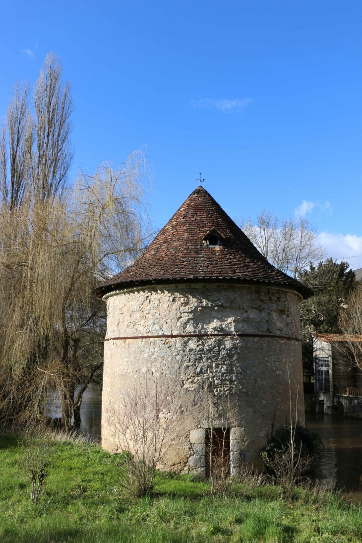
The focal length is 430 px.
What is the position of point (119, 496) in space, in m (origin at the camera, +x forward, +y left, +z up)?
(6.82, 0.98, -3.59)

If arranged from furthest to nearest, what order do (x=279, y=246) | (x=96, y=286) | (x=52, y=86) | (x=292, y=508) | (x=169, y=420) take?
(x=279, y=246) > (x=52, y=86) > (x=96, y=286) > (x=169, y=420) > (x=292, y=508)

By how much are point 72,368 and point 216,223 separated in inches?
244

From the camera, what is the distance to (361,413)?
2083 centimetres

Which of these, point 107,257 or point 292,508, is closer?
point 292,508

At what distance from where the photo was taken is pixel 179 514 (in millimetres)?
5977

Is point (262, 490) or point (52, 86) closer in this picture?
point (262, 490)

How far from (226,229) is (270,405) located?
4.20 meters

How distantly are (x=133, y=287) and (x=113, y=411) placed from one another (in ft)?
9.32

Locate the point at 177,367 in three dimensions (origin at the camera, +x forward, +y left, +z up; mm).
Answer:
(8750, 76, -1968)

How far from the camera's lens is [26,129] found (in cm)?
1750

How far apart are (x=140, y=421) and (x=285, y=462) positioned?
118 inches

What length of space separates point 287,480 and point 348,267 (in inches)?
857

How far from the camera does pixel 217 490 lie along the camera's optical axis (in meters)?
6.86

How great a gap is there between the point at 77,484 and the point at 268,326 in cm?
485

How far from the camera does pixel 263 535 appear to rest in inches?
211

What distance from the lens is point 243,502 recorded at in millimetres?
6430

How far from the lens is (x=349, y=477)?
10.4 meters

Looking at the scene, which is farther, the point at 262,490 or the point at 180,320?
the point at 180,320

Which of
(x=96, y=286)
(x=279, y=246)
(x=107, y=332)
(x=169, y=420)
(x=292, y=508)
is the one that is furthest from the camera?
(x=279, y=246)

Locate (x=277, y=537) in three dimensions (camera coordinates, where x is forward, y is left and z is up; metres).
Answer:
(5.23, -1.18, -3.25)

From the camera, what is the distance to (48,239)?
12.5 m

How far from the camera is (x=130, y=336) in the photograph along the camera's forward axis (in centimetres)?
946
